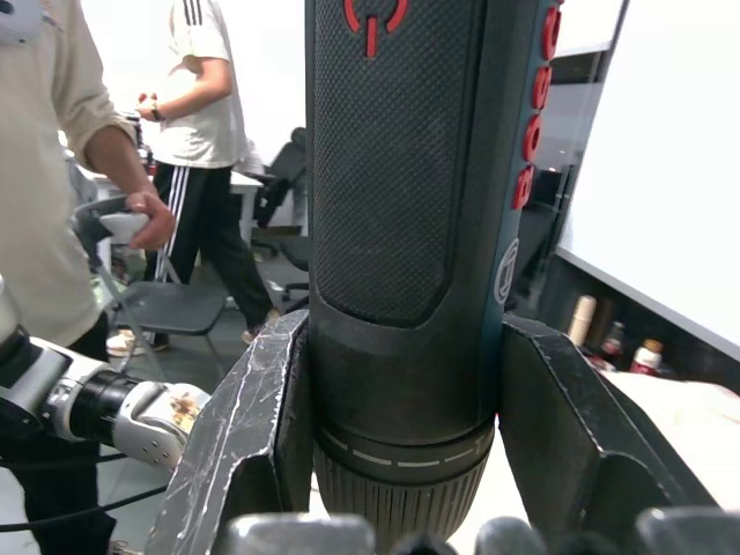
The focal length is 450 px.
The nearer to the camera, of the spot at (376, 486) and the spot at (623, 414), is the spot at (623, 414).
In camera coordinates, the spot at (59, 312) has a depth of 26.0 inches.
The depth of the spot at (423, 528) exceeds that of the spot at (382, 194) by 0.9 inches.
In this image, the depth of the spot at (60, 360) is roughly 14.3 inches.
